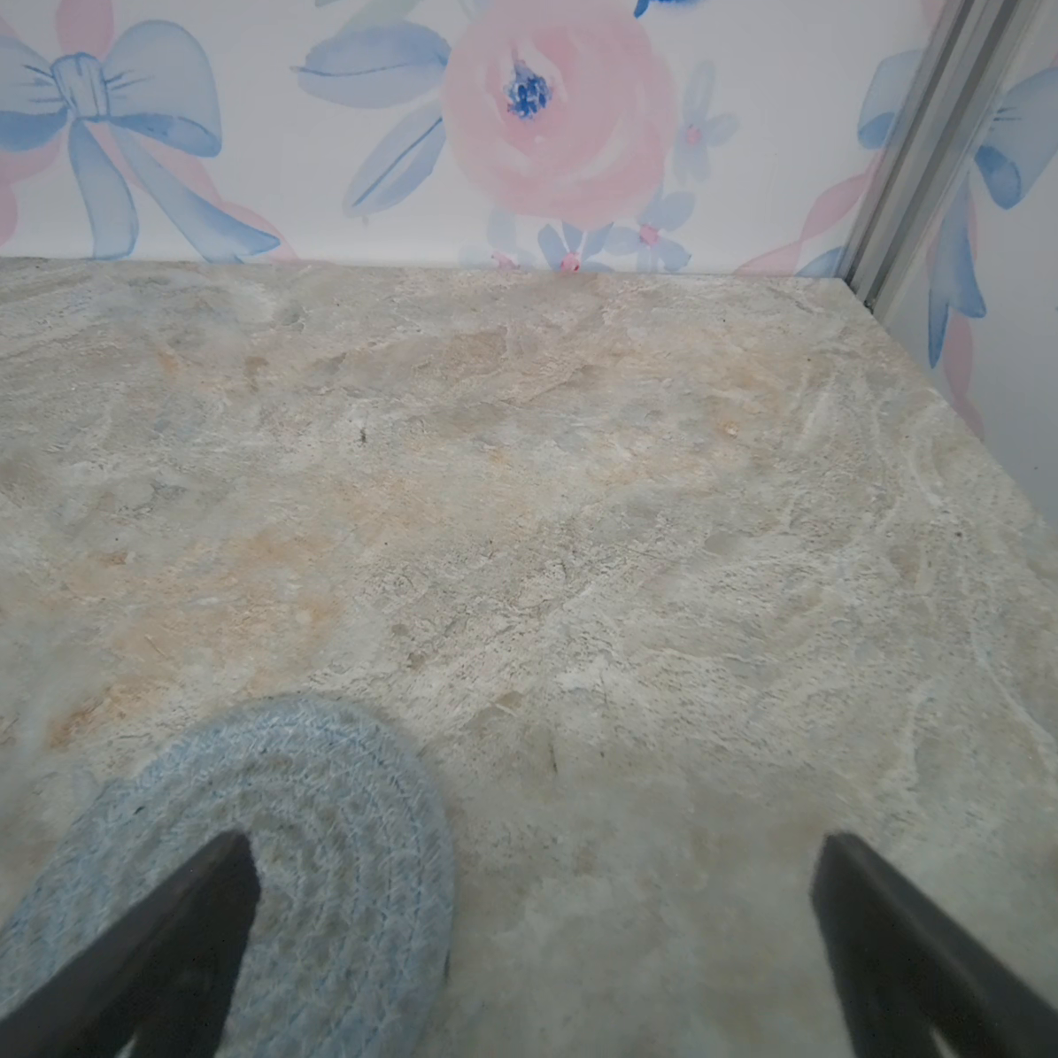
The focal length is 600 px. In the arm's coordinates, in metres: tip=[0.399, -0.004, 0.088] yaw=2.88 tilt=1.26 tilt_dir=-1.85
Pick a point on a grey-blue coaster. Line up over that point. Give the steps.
Grey-blue coaster: pixel (294, 772)
Where the gripper would land: (526, 977)
Gap right in the picture: about -0.070 m
Gap up in the picture: about 0.044 m
Picture right, in the arm's axes = (cos(yaw), sin(yaw)) = (cos(2.88), sin(2.88)) = (-0.966, 0.259)
Picture up, in the arm's axes = (-sin(yaw), cos(yaw)) = (-0.259, -0.966)
Move = gap right * picture right + gap up * picture up = -0.070 * (-0.966, 0.259) + 0.044 * (-0.259, -0.966) = (0.056, -0.061) m
New position = tip + move = (0.399, -0.004) + (0.056, -0.061) = (0.455, -0.065) m
Distance to move = sqrt(0.056^2 + (-0.061)^2) = 0.083 m
Already lined up (within 0.02 m)? 0.083 >= 0.02, so no
